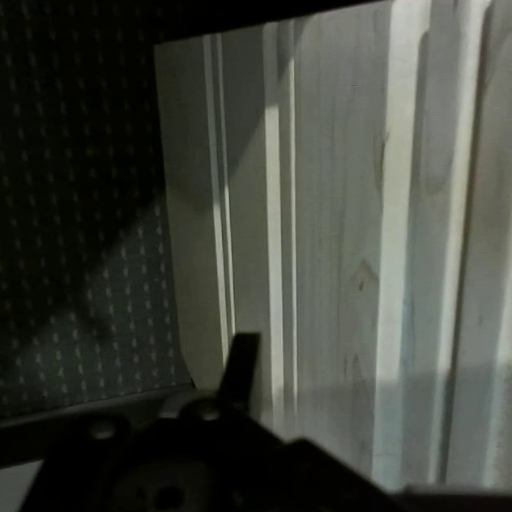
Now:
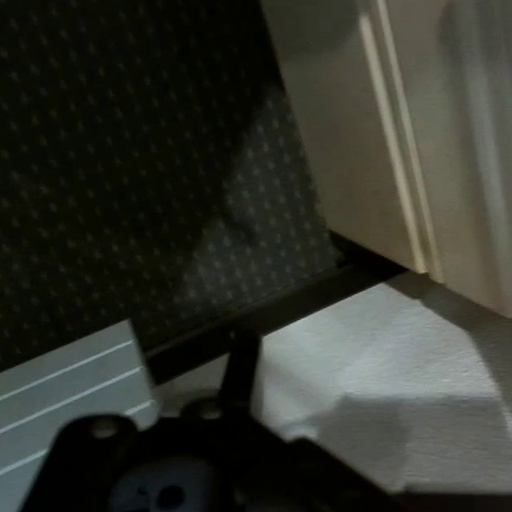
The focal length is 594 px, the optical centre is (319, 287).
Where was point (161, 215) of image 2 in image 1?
[6, 293]
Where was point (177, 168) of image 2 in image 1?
[36, 249]
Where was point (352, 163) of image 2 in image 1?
[208, 310]
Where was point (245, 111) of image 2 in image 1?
[129, 210]
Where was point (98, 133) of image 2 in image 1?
out of view
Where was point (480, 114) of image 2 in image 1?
[286, 364]
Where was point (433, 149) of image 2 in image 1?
hidden
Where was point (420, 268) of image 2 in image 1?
hidden
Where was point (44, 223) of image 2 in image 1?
out of view
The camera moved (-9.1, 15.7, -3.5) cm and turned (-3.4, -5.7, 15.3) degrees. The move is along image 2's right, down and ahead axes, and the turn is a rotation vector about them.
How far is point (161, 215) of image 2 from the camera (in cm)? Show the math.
Same point in image 1: (6, 293)
Lens distortion: small
With the camera's turn undone = (6, 293) rotated by (3.4, 5.7, -15.3) degrees = (85, 330)
Disparity in y = 330 - 215 = 115 px
Pixels from centre = 330 - 287 = 43 px
Depth = (focal length · move down - pixels from centre · move ahead) / disparity = (594 · 15.7 - 43 · (-3.5)) / 115 = (9325.8 - (-150.5)) / 115 = 9476.3 / 115 = 82.4 cm
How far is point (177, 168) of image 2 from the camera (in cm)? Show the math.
Same point in image 1: (36, 249)
Lens distortion: small
With the camera's turn undone = (36, 249) rotated by (3.4, 5.7, -15.3) degrees = (100, 282)
Disparity in y = 282 - 168 = 114 px
Pixels from centre = 282 - 287 = -5 px
Depth = (focal length · move down - pixels from centre · move ahead) / disparity = (594 · 15.7 - (-5) · (-3.5)) / 114 = (9325.8 - 17.5) / 114 = 9308.3 / 114 = 81.7 cm
